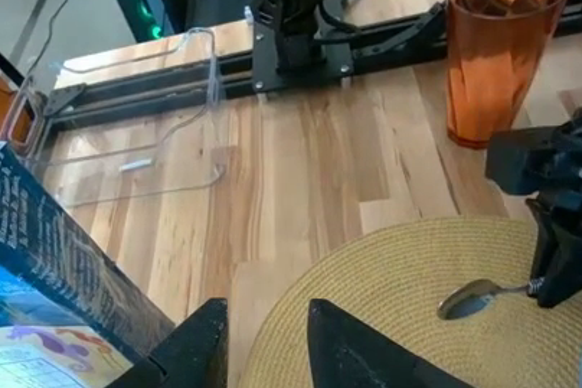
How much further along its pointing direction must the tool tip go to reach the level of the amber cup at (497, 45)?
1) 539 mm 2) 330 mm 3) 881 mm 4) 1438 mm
2
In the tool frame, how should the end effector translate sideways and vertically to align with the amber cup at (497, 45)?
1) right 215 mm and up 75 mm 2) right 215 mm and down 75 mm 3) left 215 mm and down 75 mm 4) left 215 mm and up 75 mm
1
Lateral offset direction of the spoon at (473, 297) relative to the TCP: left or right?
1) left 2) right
2
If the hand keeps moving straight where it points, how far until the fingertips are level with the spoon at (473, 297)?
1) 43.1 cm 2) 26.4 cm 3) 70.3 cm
2
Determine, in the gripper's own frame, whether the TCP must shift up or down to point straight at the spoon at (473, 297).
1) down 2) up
1
